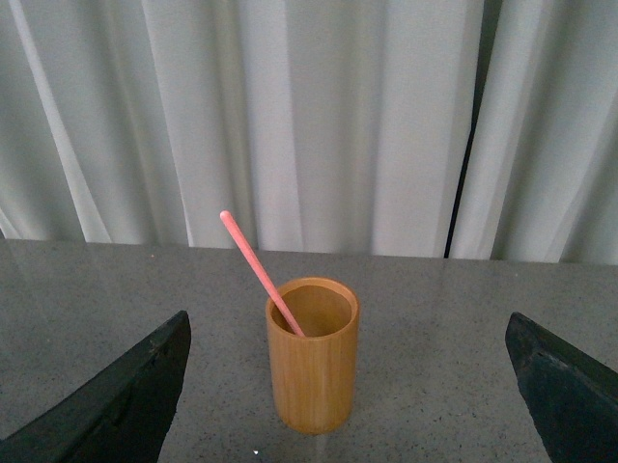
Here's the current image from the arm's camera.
Seen from the camera, the surface at (375, 370) lies at a depth of 0.43 m.
Measured point to point, the surface at (173, 292) and the holder located at (314, 356) are 0.32 m apart.
Straight-line distance, the surface at (73, 63) to the surface at (310, 225): 0.40 m.
Along the camera's viewing axis, the holder located at (314, 356) is 0.30 m out.
The distance between the lens and the surface at (310, 225) is 0.61 m.
